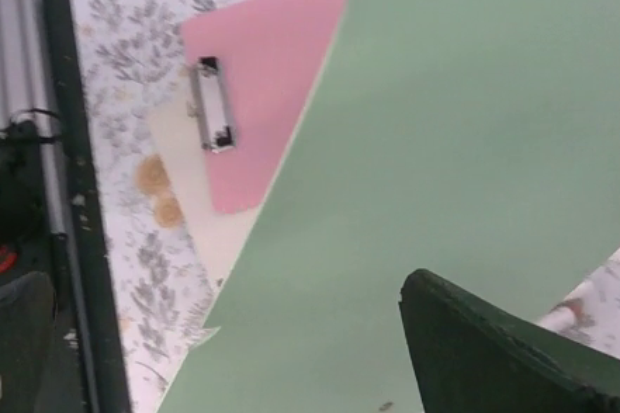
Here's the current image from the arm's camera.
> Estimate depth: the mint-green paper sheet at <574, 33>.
17.0 centimetres
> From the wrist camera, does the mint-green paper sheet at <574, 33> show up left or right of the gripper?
right
